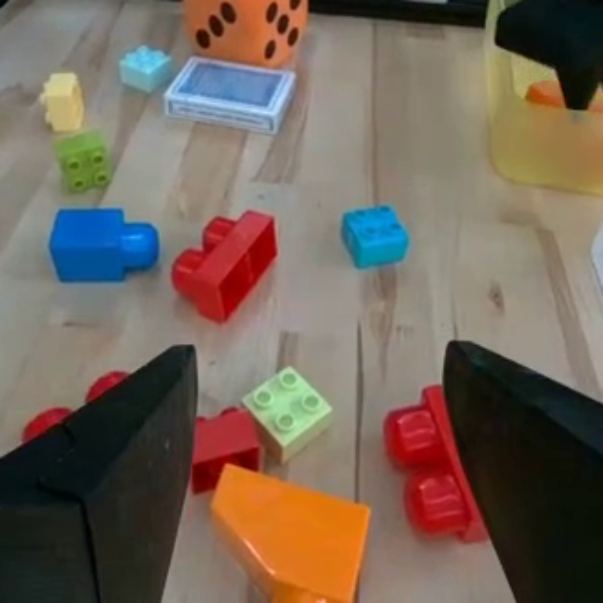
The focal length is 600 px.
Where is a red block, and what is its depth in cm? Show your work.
Position in the image: (416, 427)
Edge pixels: (410, 407), (449, 532)
Apparent span = √((449 − 410)² + (532 − 407)²) = 131 px
Real span ≈ 5.5 cm
Depth = focal length × real span ÷ apparent span = 600 × 5.5 ÷ 131 = 25.2 cm
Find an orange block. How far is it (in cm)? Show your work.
Position in the image: (290, 526)
Edge pixels: (217, 525), (360, 569)
Apparent span = √((360 − 217)² + (569 − 525)²) = 150 px
Real span ≈ 5.8 cm
Depth = focal length × real span ÷ apparent span = 600 × 5.8 ÷ 150 = 23.2 cm
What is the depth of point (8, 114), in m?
0.47
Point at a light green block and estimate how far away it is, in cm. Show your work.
Position in the image: (290, 409)
Edge pixels: (263, 384), (309, 441)
Apparent span = √((309 − 263)² + (441 − 384)²) = 73 px
Real span ≈ 3.4 cm
Depth = focal length × real span ÷ apparent span = 600 × 3.4 ÷ 73 = 27.9 cm
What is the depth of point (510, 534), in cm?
8.3
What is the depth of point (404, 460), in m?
0.27
